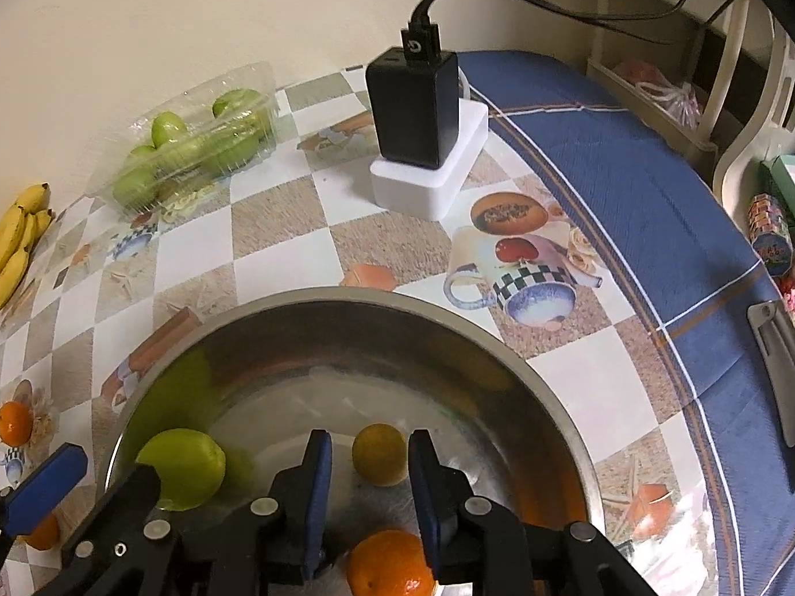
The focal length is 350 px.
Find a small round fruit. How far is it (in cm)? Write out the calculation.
Location: (379, 447)
Endpoints: (379, 423), (379, 486)
Size in the image = 486 − 423 = 63 px
Real size ≈ 2.6 cm
Depth = focal length × real size / size in the image = 350 × 2.6 / 63 = 14.4 cm
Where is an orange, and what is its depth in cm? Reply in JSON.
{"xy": [389, 576], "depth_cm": 10.6}
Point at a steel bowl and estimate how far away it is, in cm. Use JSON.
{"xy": [340, 361], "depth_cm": 16.8}
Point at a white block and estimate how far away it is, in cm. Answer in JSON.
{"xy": [411, 190], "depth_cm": 18.6}
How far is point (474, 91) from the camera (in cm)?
26.2
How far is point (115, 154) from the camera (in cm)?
24.5
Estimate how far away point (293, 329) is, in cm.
16.1
